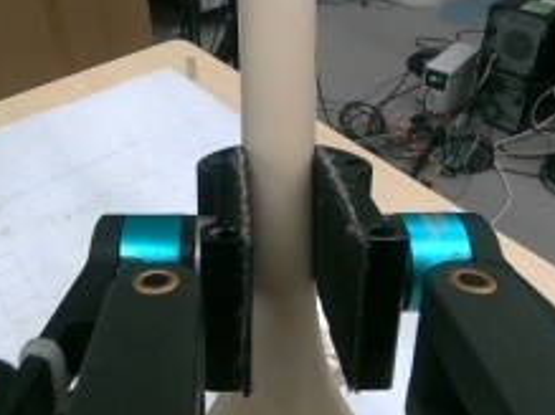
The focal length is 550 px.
Q1. From the viewpoint of this shot, is the handle at x=277, y=61 under 5.2 cm away? Write 1 for yes and 0 for no.
A1. 0

Q2. Depth to the surface at x=447, y=160, please. I need it in centimeters. A rough figure will do.
A2. 157 cm

Q3. Measure how much further back the surface at x=449, y=127 is relative to the surface at x=140, y=289. I need it in centimeters. A rough figure will do.
A3. 162 cm

Q4. Depth to the surface at x=31, y=127, please. I need it in centimeters. A rough figure will do.
A4. 58 cm

Q5. Looking at this photo, what's the depth of the surface at x=381, y=236 (centimeters)? A rough figure will do.
A5. 8 cm

Q6. Camera-to-surface at x=21, y=251 range (centimeters)? A rough figure will do.
A6. 44 cm

